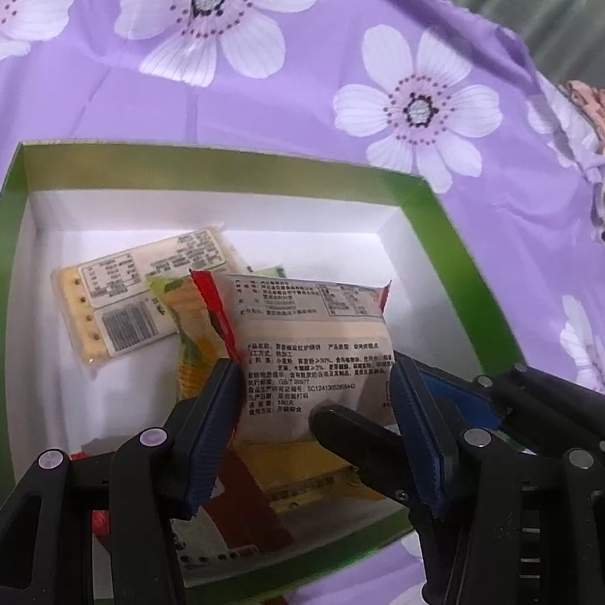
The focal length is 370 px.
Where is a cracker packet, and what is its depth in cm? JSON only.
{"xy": [308, 344], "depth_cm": 12.8}
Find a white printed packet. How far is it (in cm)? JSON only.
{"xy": [113, 315], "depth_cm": 16.3}
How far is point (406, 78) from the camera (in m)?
0.418
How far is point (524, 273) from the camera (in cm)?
40.2
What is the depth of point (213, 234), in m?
0.218
